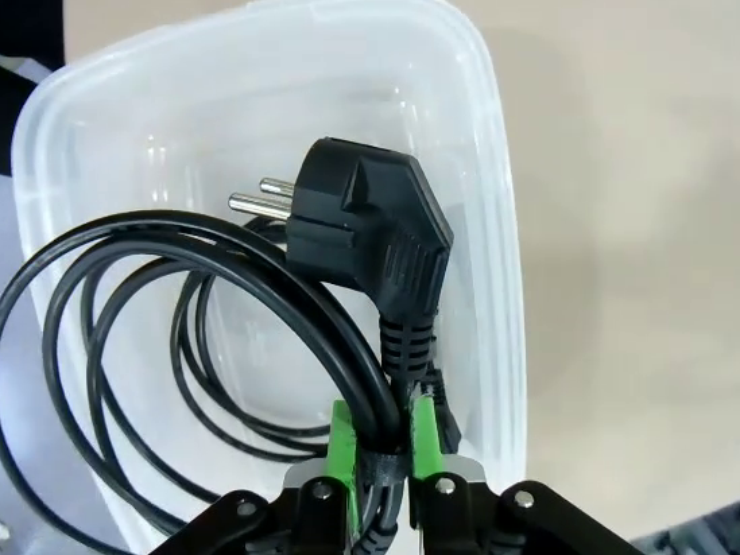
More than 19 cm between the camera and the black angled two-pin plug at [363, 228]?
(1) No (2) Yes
1
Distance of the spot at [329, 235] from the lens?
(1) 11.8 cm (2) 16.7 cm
1
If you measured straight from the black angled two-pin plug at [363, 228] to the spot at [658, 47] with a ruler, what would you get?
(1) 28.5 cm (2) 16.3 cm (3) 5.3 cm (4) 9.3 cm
1
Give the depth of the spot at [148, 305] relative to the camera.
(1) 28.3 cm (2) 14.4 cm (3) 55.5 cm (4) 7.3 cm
1
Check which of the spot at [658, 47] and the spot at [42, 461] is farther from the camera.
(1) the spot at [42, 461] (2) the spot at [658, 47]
1
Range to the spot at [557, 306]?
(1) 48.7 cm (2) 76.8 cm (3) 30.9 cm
3
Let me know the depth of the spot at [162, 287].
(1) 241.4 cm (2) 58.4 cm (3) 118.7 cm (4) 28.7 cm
4
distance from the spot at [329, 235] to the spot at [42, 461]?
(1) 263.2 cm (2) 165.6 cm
2
